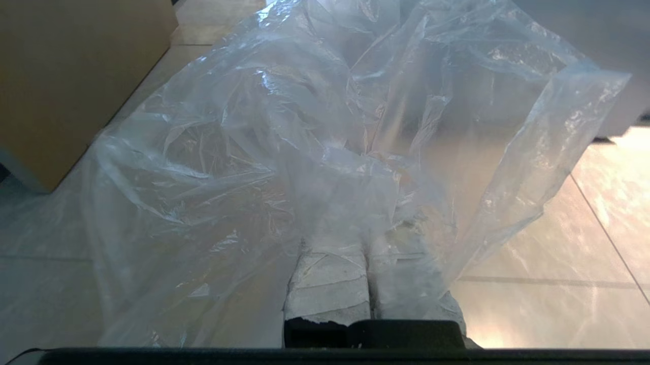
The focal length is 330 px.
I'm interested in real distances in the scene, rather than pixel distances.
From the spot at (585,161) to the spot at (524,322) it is 635mm.
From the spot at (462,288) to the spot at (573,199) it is 474mm.
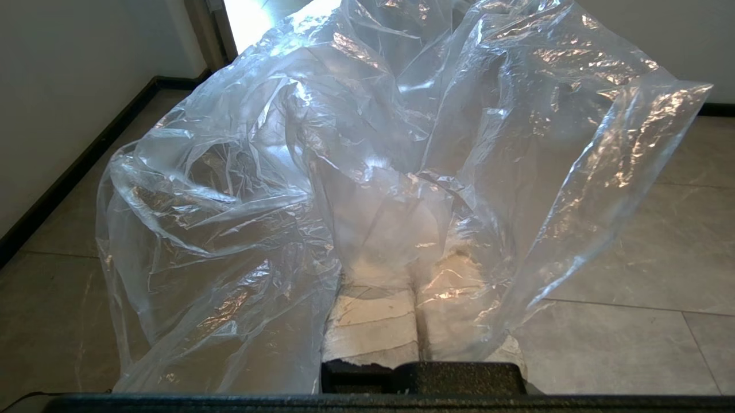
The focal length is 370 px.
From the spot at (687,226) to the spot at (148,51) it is 1742mm.
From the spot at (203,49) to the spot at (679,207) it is 1592mm.
